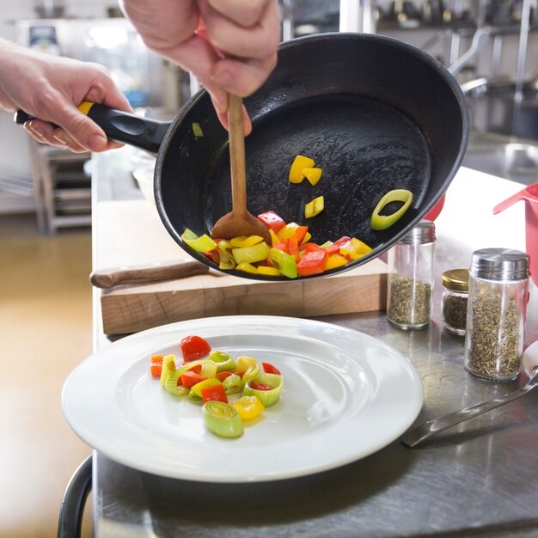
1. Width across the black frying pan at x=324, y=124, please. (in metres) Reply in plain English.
0.295 m wide.
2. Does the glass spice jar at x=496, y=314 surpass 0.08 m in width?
No
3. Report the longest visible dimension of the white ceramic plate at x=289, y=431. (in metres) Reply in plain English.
Somewhere around 0.272 m.
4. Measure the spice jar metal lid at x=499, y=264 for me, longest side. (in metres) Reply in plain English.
Around 0.046 m, longest side.
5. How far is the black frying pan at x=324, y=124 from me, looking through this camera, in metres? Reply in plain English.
About 0.948 m.
